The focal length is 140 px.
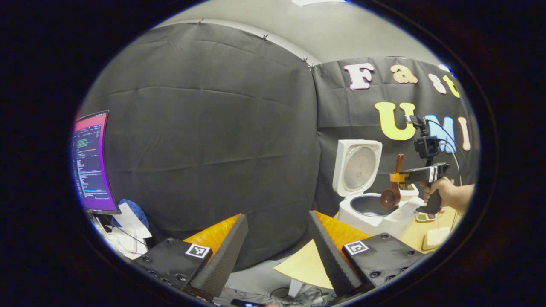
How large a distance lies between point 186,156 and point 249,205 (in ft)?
1.641

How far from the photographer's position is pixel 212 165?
25.76 inches

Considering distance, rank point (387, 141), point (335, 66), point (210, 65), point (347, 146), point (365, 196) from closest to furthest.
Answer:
point (347, 146), point (365, 196), point (210, 65), point (387, 141), point (335, 66)

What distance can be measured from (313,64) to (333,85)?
1.903 ft

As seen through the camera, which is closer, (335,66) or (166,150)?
(166,150)

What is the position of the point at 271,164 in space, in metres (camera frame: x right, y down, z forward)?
(-0.020, 0.070, 0.890)

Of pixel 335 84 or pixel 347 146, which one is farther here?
pixel 335 84

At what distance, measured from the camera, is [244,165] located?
773 mm

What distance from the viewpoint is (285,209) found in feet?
3.203

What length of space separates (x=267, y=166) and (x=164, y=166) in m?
0.613

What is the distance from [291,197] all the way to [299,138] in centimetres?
52.7

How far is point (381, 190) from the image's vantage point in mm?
778

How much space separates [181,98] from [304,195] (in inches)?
47.00

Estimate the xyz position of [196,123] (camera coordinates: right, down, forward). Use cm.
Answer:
(-39.2, -18.0, 58.6)

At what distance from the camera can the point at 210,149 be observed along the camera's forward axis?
64.6cm

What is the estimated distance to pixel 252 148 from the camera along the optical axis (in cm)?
80.1

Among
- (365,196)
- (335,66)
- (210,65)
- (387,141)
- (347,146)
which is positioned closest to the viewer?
(347,146)

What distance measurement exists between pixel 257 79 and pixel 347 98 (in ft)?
2.581

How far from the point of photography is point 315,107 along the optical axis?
119.9 centimetres

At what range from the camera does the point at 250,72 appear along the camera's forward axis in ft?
2.492

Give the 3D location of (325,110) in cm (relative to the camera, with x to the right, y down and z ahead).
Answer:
(48.1, -47.8, 113.9)

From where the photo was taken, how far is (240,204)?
2.475 feet

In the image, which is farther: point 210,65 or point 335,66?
point 335,66
